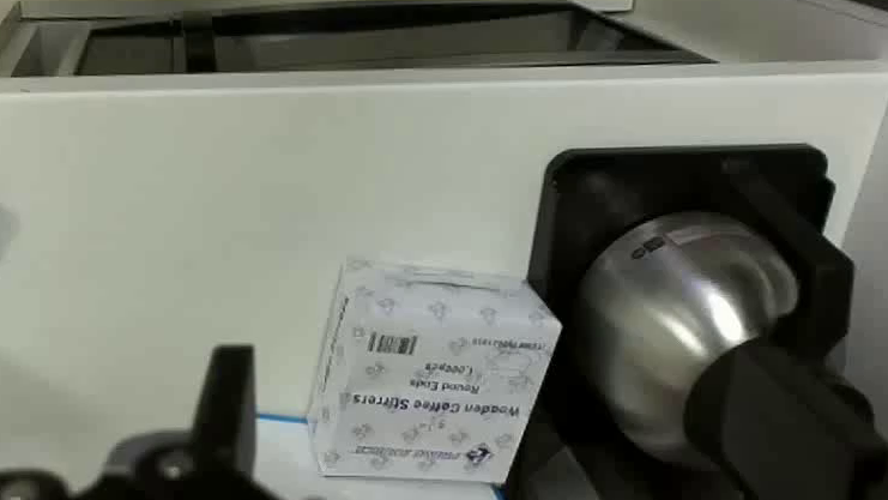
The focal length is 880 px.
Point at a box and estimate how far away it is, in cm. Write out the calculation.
Location: (438, 335)
Opposite edges: (318, 363), (539, 390)
Size in pixels = √((539 - 318)² + (390 - 363)²) = 223 px
Real size ≈ 15.8 cm
Distance from the camera = focal length · real size / size in pixels = 880 · 15.8 / 223 = 62.3 cm
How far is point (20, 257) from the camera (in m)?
0.59
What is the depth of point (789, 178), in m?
0.64
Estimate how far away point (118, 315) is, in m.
0.62
